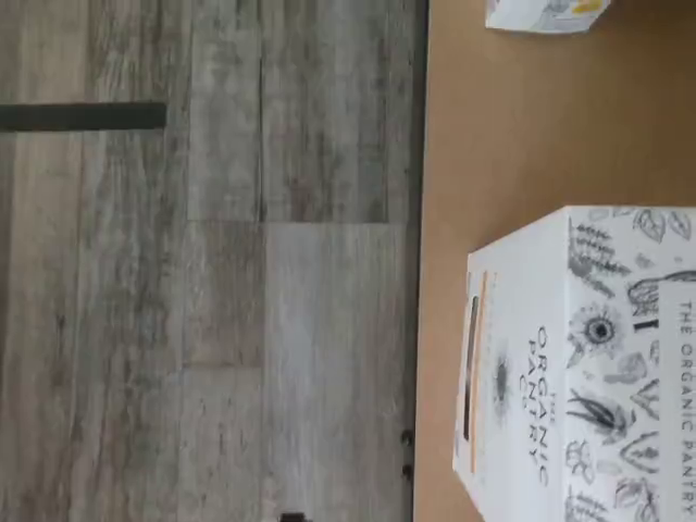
The estimated depth of point 235,289 from the camera is 44 cm.
Point 50,470 appears at a camera distance of 43 cm.
The camera sees point 525,414 at a depth of 22 cm.
In this image, the depth of point 145,404 is roughly 43 cm.
The direct distance between point 623,185 and point 145,404 works out to 33 cm.
Relative to the camera, point 301,407 sits at a depth of 43 cm.
The distance from point 525,414 to point 301,407 is 24 cm.
